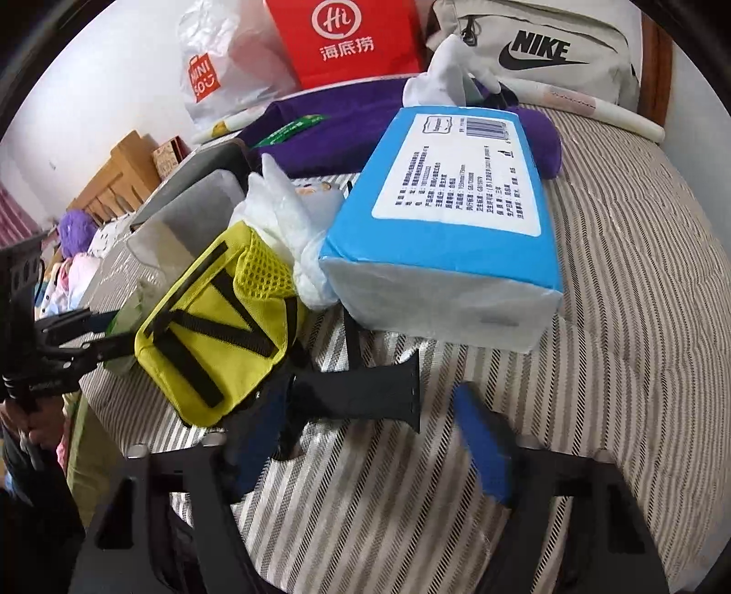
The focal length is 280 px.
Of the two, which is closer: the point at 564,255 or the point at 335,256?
the point at 335,256

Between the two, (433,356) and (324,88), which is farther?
(324,88)

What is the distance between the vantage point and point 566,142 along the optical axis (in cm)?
21.3

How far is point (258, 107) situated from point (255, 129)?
0.137m

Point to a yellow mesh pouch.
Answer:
(214, 329)

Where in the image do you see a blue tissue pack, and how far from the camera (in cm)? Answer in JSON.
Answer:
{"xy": [457, 219], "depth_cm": 9.3}

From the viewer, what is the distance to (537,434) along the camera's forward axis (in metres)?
0.102

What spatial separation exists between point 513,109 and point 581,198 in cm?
9.7

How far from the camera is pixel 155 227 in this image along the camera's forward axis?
0.529ft

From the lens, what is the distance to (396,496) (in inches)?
4.09

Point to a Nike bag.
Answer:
[548,50]

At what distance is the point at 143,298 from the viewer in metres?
0.164

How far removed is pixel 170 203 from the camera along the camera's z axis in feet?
0.527

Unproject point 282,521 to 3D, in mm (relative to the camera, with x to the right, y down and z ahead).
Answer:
(-44, 104, 105)

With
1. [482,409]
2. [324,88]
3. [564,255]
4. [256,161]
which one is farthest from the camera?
[324,88]

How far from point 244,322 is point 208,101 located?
0.545 meters

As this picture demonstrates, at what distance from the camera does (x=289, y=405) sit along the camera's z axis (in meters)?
0.113

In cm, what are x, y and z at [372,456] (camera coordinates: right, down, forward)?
(0.0, 6.6, 11.6)

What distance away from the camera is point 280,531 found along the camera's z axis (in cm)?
10.2

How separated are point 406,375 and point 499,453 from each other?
0.047m
